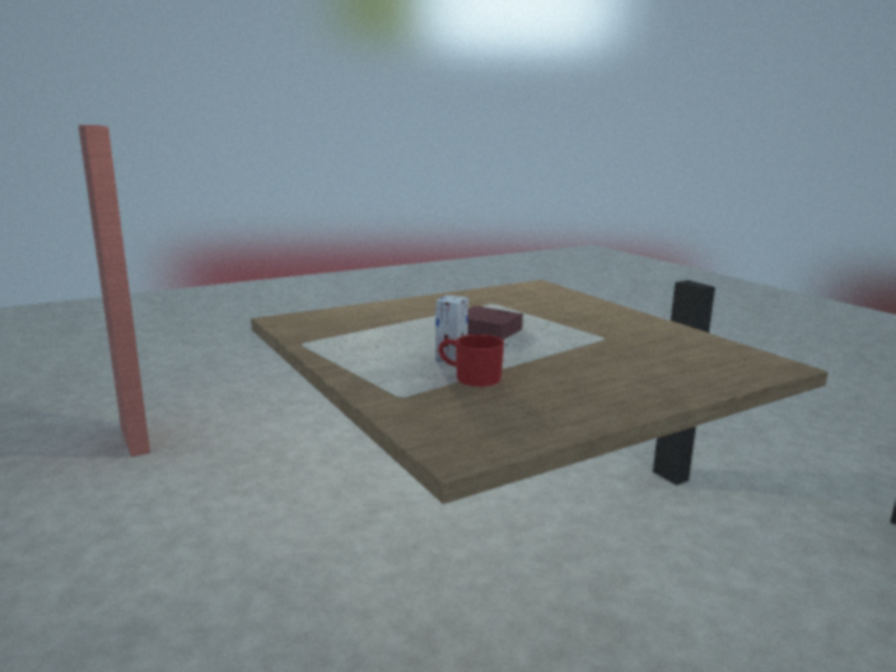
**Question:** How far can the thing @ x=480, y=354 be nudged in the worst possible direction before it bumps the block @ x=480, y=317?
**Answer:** About 17.1 cm.

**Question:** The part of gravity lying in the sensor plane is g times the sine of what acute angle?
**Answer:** About 72°.

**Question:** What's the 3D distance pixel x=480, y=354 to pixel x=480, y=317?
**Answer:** About 29.9 cm.

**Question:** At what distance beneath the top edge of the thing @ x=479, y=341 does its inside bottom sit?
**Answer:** About 6.1 cm.

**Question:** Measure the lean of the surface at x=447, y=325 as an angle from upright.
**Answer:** About 0°.

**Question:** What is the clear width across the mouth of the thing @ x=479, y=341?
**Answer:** About 7.6 cm.

